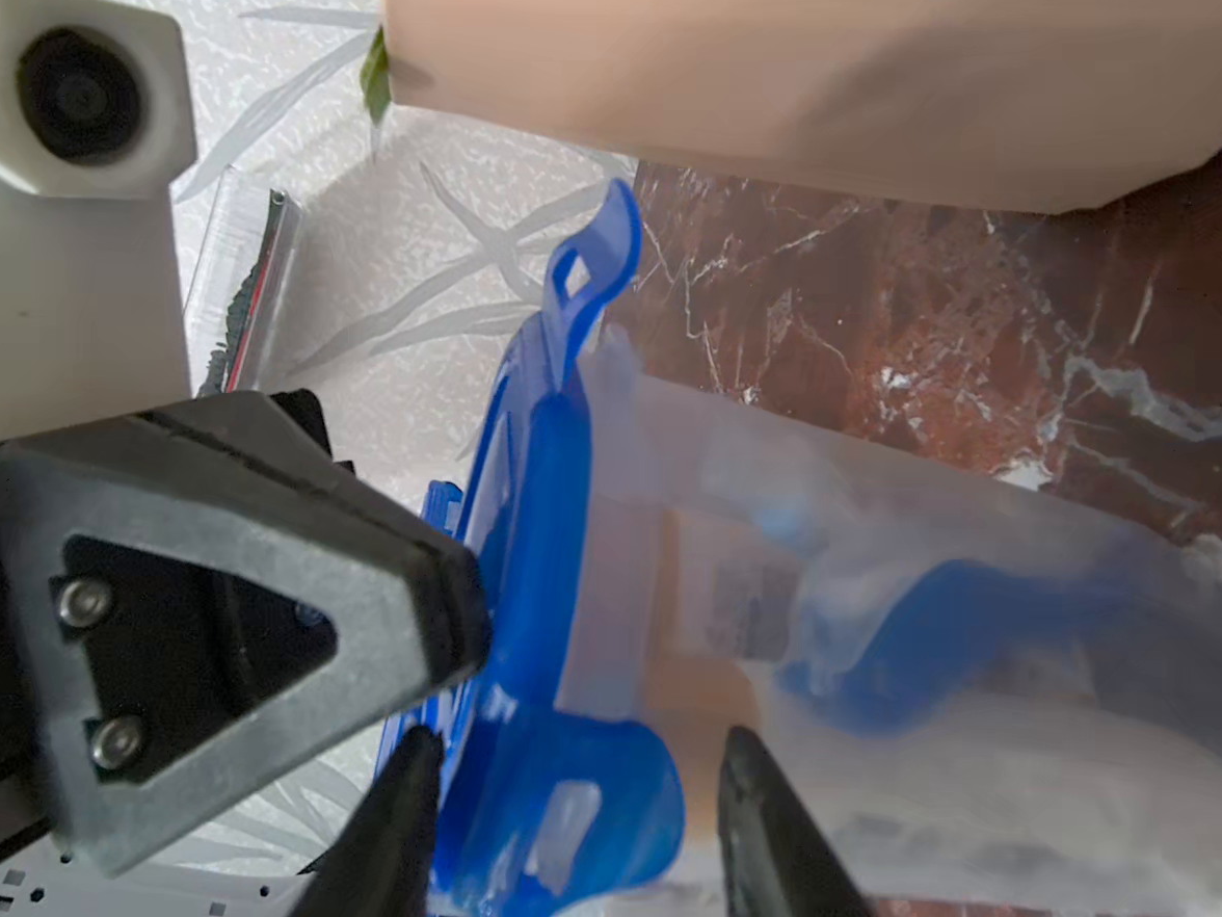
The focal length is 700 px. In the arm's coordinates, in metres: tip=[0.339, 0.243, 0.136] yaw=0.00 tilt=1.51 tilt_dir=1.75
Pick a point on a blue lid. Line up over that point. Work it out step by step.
Blue lid: at (539, 505)
Spot straight below the gripper: (577, 755)
Gap right in the picture ≈ 0.023 m, after correcting for the viewing angle (in raw pixels, the point is left of the landing spot)
Gap up in the picture ≈ 0.018 m
Picture right, in the arm's axes = (cos(yaw), sin(yaw)) = (cos(0.00), sin(0.00)) = (1.000, 0.000)
Picture up, in the arm's axes = (-sin(yaw), cos(yaw)) = (0.000, 1.000)
Move = gap right · picture right + gap up · picture up = 0.023 · (1.000, 0.000) + 0.018 · (0.000, 1.000) = (0.023, 0.018) m
New position = tip + move = (0.339, 0.243) + (0.023, 0.018) = (0.362, 0.261) m
Length of the move = √(0.023² + 0.018²) = 0.029 m
Lined up before the move (within 0.02 m)? 0.029 ≥ 0.02, so no
